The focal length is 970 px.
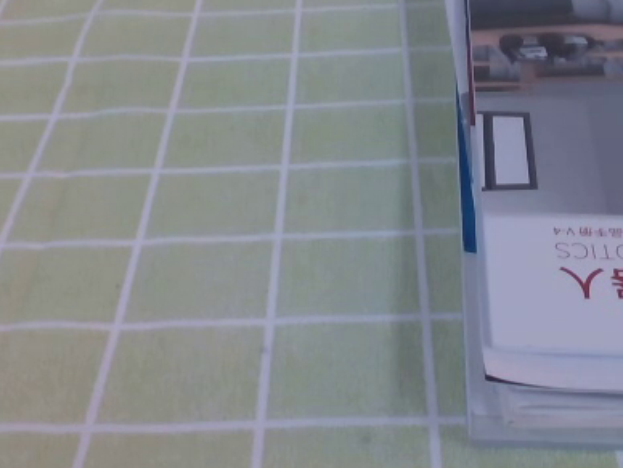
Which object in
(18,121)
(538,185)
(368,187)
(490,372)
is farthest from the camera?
(18,121)

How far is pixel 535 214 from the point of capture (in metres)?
0.290

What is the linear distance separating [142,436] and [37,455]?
1.17 inches

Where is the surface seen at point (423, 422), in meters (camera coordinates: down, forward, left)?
(0.053, 0.273, -0.031)

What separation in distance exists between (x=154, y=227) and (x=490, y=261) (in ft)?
0.428

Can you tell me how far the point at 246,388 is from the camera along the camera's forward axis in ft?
0.953

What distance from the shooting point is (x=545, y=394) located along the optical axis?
0.835 feet

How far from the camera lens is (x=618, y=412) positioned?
25.2cm

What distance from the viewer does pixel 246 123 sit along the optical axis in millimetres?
391

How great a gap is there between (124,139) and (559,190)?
0.180m

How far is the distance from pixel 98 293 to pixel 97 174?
0.217 feet

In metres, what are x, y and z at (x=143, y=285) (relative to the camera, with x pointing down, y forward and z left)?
(0.017, 0.330, 0.056)

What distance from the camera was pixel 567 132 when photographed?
1.049 feet

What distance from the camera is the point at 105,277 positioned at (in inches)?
13.21

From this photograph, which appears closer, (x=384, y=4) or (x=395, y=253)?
(x=395, y=253)

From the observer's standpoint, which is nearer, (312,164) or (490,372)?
(490,372)

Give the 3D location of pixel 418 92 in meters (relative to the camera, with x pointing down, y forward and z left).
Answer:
(-0.057, 0.391, -0.043)

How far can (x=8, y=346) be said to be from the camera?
31.8 cm

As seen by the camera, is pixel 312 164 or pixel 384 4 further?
pixel 384 4

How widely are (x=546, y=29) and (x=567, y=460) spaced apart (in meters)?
0.178

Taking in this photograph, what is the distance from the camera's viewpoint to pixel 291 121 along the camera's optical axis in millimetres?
387

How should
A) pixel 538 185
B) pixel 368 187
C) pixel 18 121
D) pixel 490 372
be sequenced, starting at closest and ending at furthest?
pixel 490 372 < pixel 538 185 < pixel 368 187 < pixel 18 121

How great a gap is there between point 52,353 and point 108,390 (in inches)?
1.07
